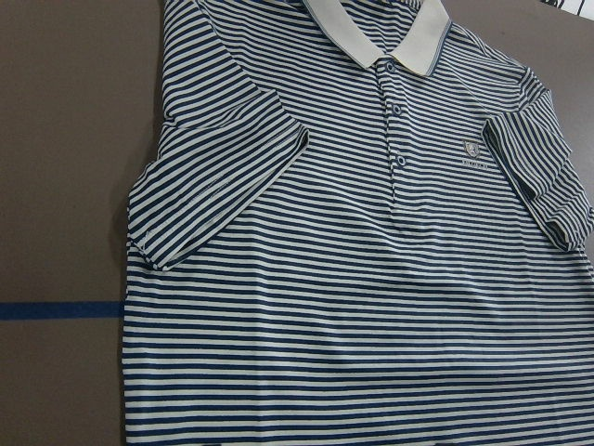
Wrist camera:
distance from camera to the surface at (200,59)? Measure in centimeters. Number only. 33.9
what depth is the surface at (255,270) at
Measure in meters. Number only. 0.307
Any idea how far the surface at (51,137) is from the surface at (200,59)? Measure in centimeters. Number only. 12.5
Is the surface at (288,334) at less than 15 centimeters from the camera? No
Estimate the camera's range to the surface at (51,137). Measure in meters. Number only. 0.286
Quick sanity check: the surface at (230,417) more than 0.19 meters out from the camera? Yes
